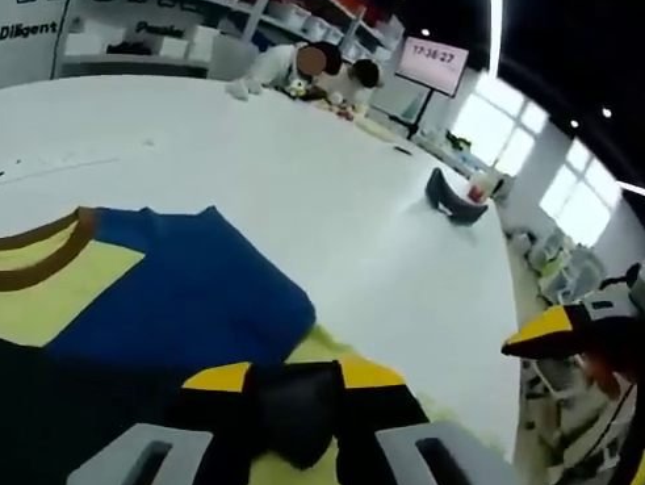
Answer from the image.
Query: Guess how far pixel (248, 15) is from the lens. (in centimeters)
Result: 167.7 cm
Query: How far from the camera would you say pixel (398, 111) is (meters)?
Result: 1.774 m
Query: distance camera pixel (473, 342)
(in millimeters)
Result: 283 mm
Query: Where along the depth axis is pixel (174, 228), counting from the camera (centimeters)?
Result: 21.7 cm
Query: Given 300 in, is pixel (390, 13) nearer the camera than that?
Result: Yep
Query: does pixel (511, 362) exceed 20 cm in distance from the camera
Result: Yep
